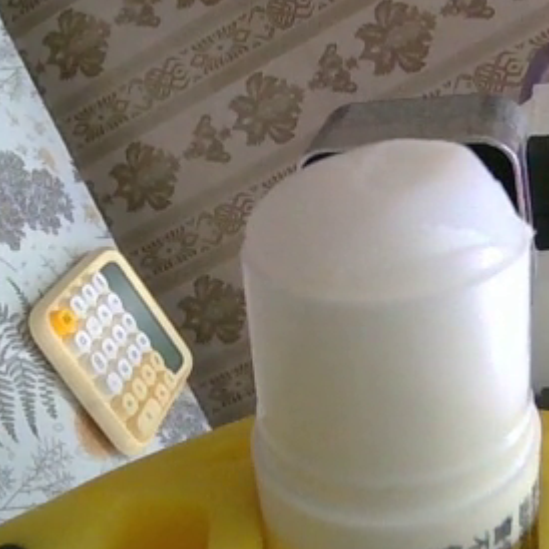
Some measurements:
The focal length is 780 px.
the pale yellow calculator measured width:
130 mm.
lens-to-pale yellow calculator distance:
557 mm.
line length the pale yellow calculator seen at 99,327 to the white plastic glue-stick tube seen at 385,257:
555 mm.
